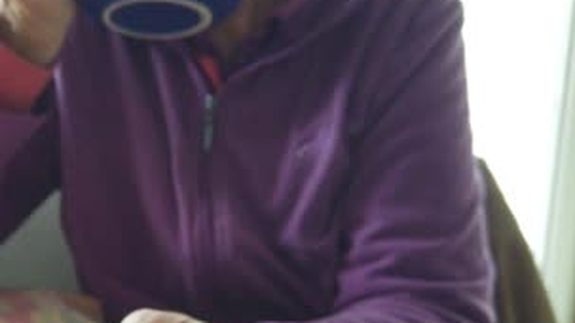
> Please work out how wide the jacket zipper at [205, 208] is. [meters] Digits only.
0.012
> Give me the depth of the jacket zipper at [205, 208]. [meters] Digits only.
1.054
